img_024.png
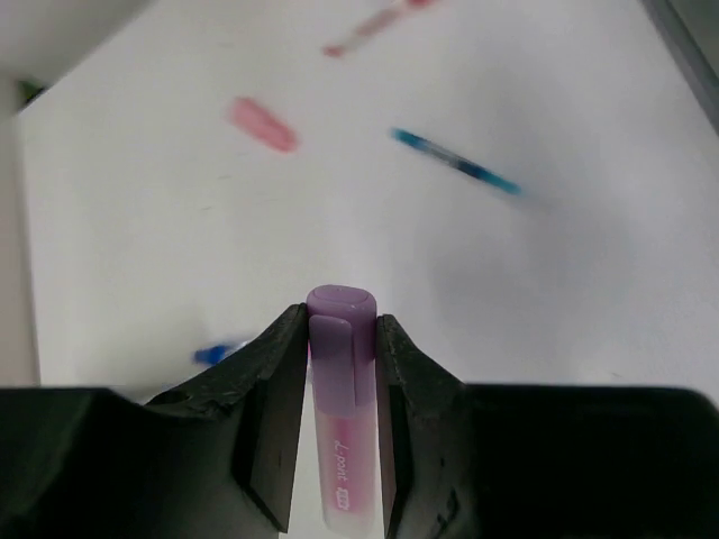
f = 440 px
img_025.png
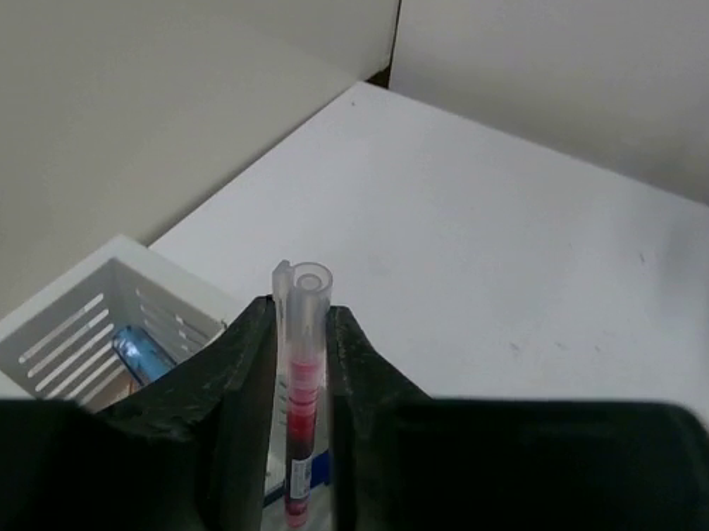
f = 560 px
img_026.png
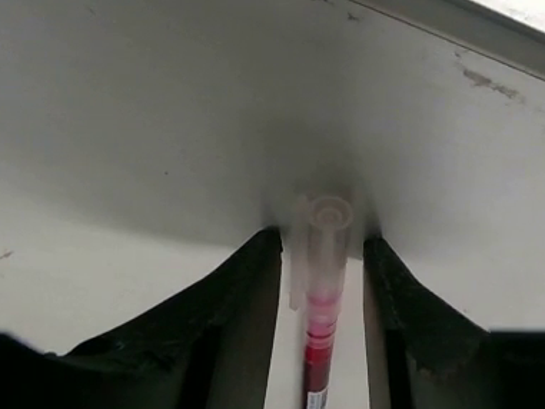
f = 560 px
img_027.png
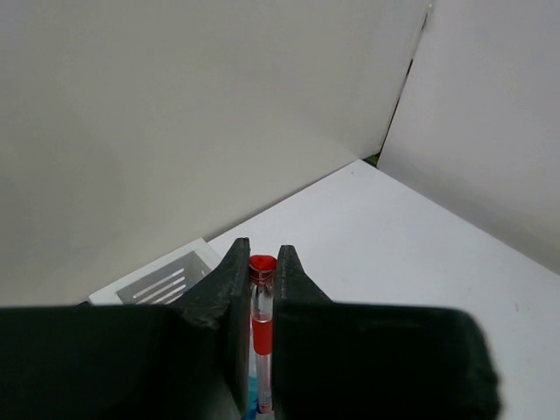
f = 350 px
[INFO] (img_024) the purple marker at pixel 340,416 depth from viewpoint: 0.16 metres
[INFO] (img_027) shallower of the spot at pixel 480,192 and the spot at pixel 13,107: the spot at pixel 13,107
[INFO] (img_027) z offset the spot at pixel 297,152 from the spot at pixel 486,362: 0.51 metres
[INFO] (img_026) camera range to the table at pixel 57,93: 0.12 metres
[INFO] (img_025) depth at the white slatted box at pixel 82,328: 0.28 metres
